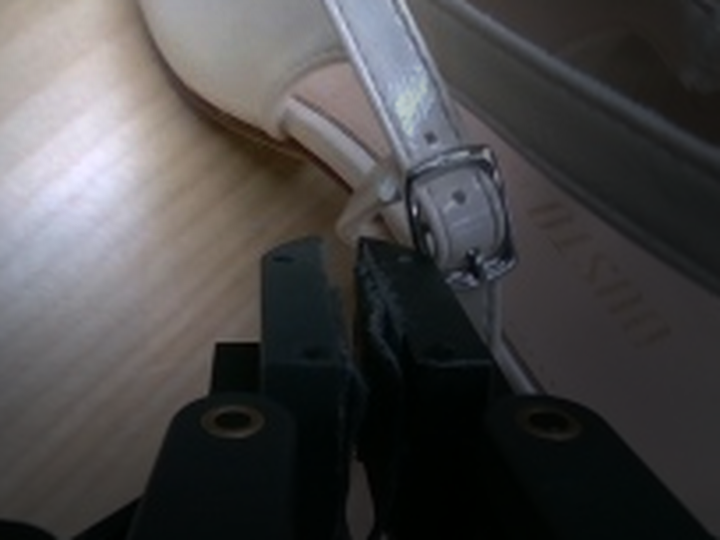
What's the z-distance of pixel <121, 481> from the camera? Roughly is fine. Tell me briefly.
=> The depth is 133 millimetres.
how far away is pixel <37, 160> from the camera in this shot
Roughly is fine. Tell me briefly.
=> Its depth is about 146 millimetres.
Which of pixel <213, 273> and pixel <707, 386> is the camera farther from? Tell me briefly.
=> That's pixel <707, 386>.
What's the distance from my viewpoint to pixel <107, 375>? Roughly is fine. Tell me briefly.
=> Roughly 138 millimetres.
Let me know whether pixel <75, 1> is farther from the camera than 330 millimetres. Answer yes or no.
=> No.
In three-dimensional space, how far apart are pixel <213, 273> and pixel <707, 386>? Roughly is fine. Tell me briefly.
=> I'd say 136 millimetres.
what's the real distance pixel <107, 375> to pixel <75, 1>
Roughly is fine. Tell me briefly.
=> Around 85 millimetres.
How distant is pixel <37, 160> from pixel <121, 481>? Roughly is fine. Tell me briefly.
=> Estimated: 65 millimetres.
